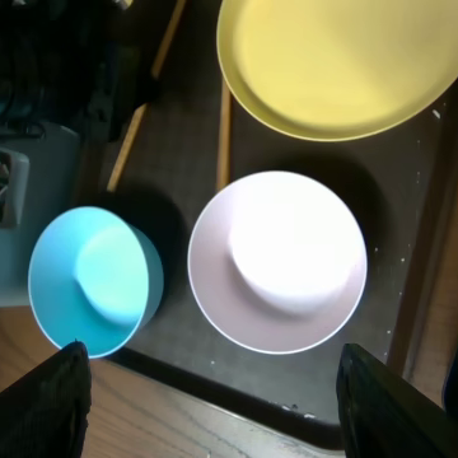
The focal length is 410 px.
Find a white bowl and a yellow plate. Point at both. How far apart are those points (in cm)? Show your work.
White bowl: at (276, 258), depth ≈ 31.0 cm
Yellow plate: at (337, 65), depth ≈ 30.6 cm
Difference across the image ≈ 15.1 cm
Depth difference = 31.0 - 30.6 = 0.4 cm
Distance = √(difference across the image² + depth difference²) = √(15.1² + 0.4²) = 15.1 cm
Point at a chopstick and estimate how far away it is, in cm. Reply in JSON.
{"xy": [159, 59], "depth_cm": 36.9}
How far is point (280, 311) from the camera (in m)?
0.31
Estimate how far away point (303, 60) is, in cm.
31.6
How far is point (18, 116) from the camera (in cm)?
24.4
